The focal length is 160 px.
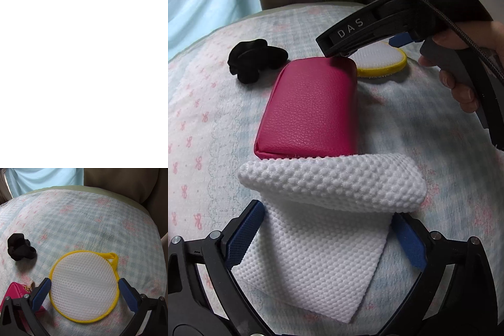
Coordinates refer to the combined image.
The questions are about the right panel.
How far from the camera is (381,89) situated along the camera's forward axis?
0.145 m

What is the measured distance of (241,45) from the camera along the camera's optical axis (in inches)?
4.74

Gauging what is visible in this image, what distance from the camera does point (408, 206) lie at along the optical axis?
77 millimetres

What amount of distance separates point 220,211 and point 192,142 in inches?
3.71

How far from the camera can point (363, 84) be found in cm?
14.6

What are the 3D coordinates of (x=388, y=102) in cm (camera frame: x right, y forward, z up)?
(5.2, 13.9, 6.2)

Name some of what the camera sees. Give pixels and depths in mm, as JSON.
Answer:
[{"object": "white cloth", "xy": [326, 219], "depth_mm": 101}]

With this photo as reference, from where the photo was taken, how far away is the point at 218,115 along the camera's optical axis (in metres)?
0.135

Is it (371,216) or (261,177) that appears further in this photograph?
(371,216)

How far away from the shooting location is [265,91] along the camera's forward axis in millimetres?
145

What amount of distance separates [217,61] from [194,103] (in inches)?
3.85

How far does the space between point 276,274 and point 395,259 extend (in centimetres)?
8.6

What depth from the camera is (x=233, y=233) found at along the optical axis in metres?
0.066

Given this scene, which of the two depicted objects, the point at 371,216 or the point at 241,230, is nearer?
the point at 241,230

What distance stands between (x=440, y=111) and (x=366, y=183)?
0.137 meters

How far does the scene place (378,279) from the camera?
0.300ft

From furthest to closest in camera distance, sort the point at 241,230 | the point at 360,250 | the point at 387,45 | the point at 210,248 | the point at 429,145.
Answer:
the point at 387,45, the point at 429,145, the point at 360,250, the point at 241,230, the point at 210,248

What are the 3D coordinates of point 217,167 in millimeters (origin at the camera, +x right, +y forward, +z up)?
(-109, 117, -1)
